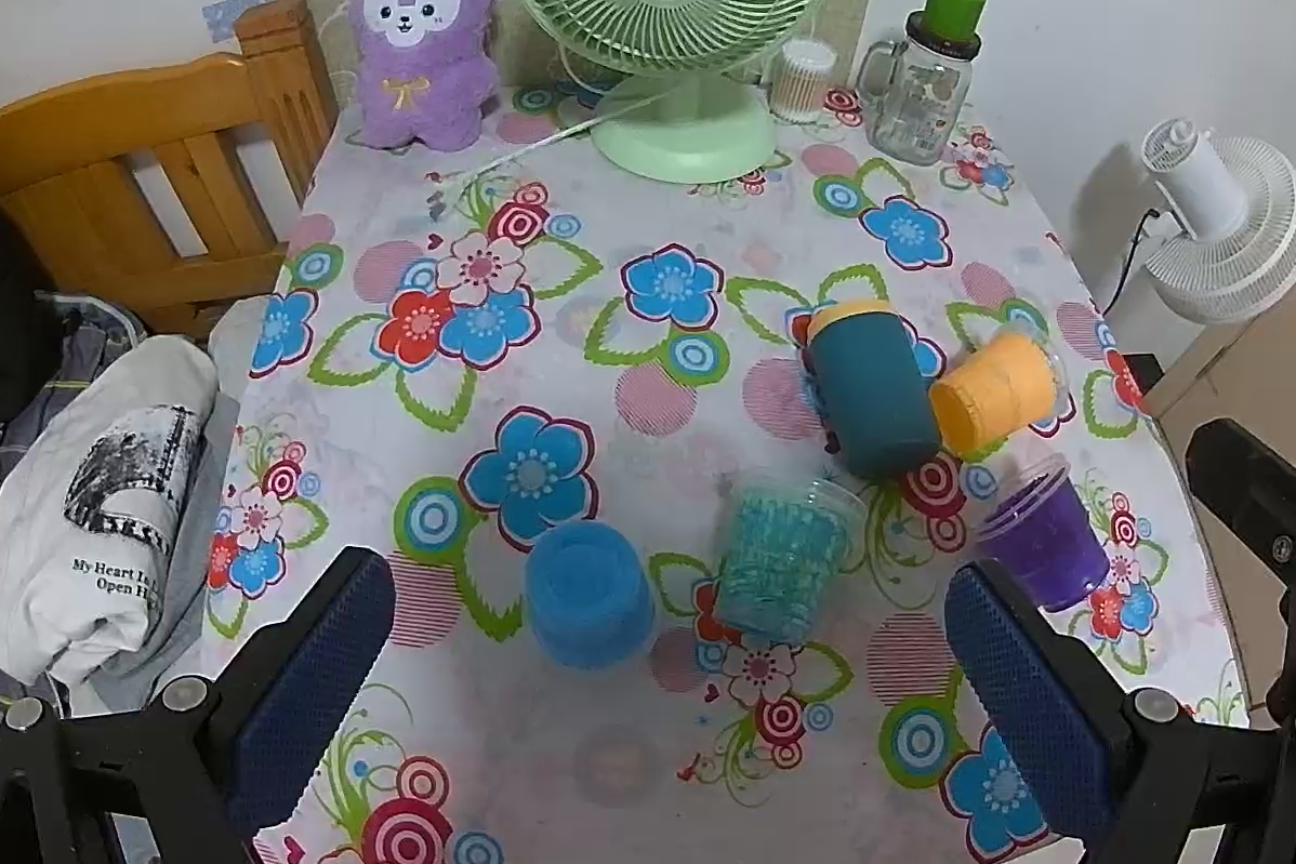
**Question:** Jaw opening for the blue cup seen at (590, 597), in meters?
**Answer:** 0.057m

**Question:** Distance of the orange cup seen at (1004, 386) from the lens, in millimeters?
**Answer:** 391mm

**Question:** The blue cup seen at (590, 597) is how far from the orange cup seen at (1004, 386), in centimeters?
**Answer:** 28.9cm

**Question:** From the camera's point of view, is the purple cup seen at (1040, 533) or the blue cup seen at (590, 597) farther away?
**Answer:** the purple cup

